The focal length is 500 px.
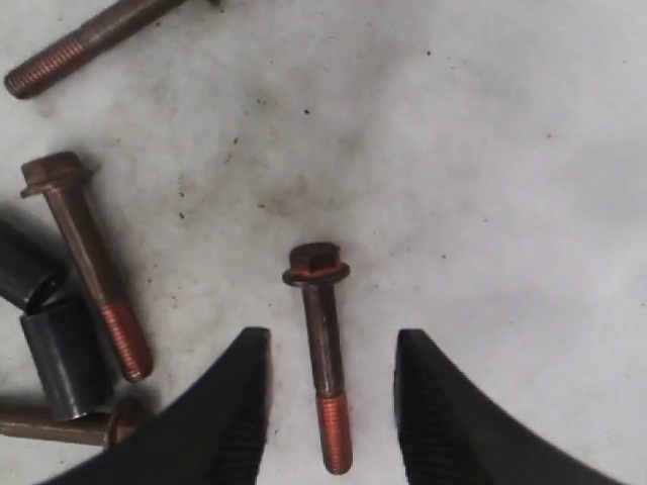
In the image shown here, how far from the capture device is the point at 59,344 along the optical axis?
14.8 cm

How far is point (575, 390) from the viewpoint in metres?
0.165

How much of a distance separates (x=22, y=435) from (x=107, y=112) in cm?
10.8

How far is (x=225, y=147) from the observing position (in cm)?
15.7

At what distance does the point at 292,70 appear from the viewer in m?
0.154

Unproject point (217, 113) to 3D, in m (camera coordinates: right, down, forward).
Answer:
(-0.033, -0.033, 0.156)

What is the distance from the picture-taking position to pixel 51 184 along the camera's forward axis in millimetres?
142

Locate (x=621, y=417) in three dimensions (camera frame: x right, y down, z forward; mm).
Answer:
(98, 65, 167)

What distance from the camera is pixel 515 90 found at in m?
0.154

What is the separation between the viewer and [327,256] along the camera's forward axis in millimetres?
147

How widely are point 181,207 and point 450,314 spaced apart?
9.3cm

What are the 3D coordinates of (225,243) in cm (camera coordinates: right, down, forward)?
(-3.2, 0.7, 16.0)

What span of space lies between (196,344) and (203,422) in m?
0.093

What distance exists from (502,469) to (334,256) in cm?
9.0

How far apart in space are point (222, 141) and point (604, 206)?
4.78 inches

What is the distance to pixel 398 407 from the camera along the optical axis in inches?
4.58

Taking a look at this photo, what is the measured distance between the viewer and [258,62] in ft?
0.505

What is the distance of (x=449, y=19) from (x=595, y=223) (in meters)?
0.078
